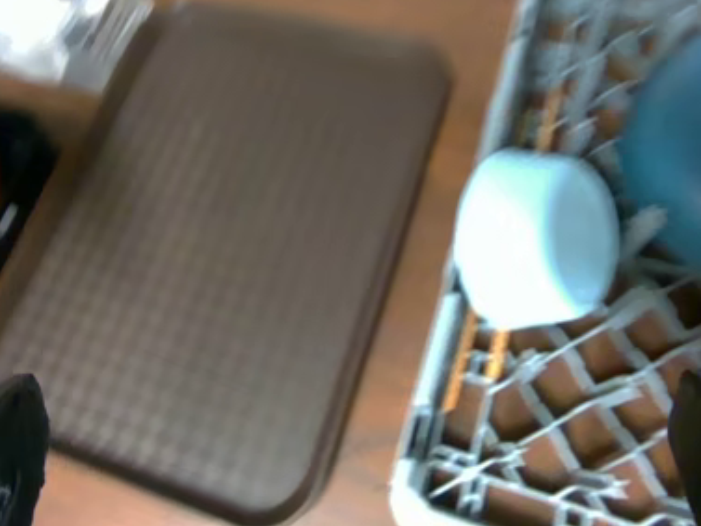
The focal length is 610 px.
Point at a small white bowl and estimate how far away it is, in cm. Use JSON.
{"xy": [538, 218], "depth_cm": 33.5}
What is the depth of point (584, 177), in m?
0.366
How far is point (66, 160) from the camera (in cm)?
54.1
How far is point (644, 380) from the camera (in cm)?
6.7
